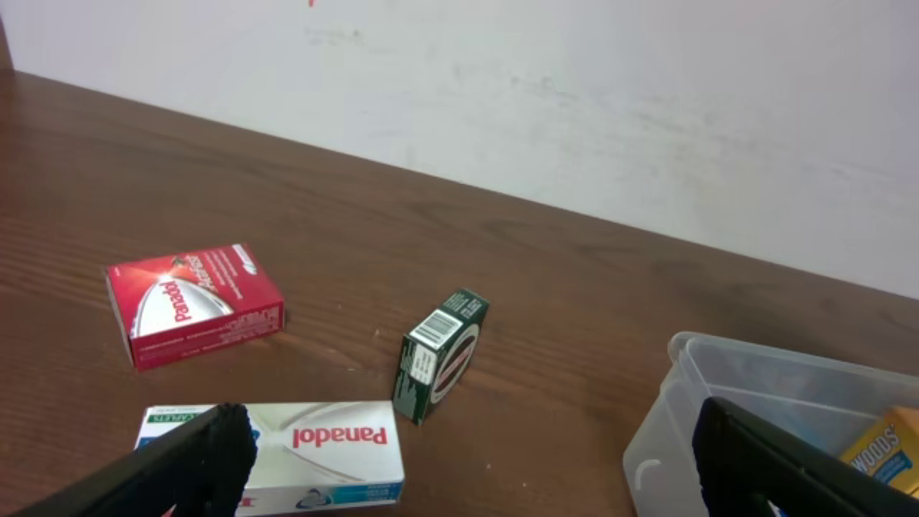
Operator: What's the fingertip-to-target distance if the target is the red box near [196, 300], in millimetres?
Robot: 255 millimetres away.
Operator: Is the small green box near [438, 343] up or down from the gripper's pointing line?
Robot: For pointing at the small green box near [438, 343], the required vertical shift in the end effector's frame is down.
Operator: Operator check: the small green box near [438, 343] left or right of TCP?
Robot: Left, no doubt.
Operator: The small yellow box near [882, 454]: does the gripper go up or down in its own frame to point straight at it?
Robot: In the gripper frame, pointing straight at the small yellow box near [882, 454] requires the gripper to move down.
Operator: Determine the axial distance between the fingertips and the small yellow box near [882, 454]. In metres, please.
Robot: Looks like 0.131 metres.
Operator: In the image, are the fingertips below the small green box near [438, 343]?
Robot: Yes.
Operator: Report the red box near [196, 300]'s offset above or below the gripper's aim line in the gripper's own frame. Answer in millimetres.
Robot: The TCP, moving up or down in the end effector's frame to center on the red box near [196, 300], needs to go 78 millimetres down.
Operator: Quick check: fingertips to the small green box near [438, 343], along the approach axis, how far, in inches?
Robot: The small green box near [438, 343]: 5.6 inches.
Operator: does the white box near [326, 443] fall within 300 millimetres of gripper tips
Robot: Yes
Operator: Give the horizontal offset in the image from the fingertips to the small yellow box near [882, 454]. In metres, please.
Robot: For the small yellow box near [882, 454]: 0.257 metres to the right.
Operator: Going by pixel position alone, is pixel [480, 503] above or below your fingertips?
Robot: In the picture, pixel [480, 503] is below the fingertips.
